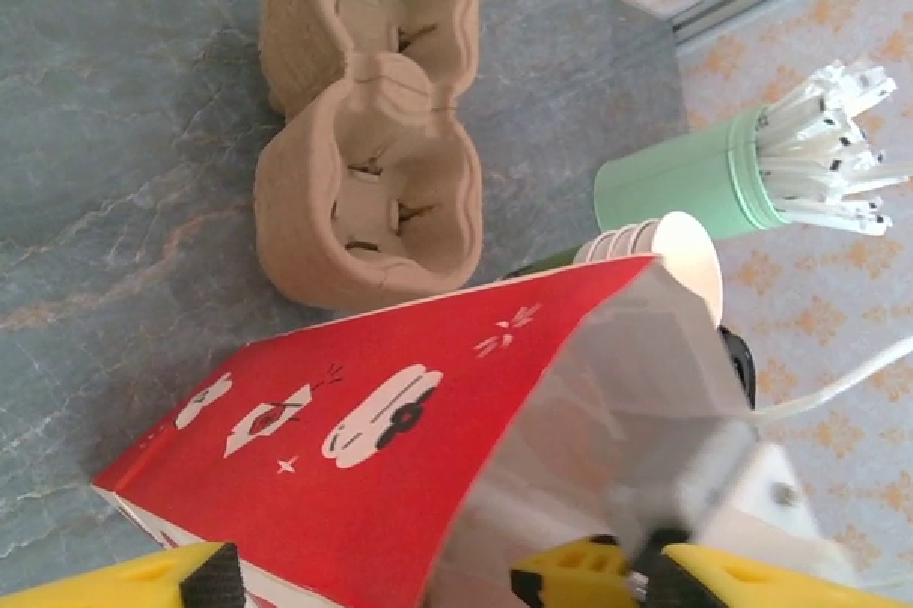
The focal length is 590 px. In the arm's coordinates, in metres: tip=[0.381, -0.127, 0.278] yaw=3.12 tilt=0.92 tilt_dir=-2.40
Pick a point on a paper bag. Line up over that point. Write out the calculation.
Paper bag: at (386, 455)
Where the gripper would land: (376, 553)
Gap right in the picture ≈ 0.019 m
Gap up in the picture ≈ 0.016 m
Picture right, in the arm's axes = (cos(yaw), sin(yaw)) = (cos(3.12), sin(3.12)) = (-1.000, 0.022)
Picture up, in the arm's axes = (-sin(yaw), cos(yaw)) = (-0.022, -1.000)
Move = gap right × picture right + gap up × picture up = 0.019 × (-1.000, 0.022) + 0.016 × (-0.022, -1.000) = (-0.019, -0.016) m
Goal = tip + move = (0.381, -0.127) + (-0.019, -0.016) = (0.362, -0.143) m
Distance to move = √((-0.019)² + (-0.016)²) = 0.025 m
Already lined up (within 0.02 m)? 0.025 ≥ 0.02, so no
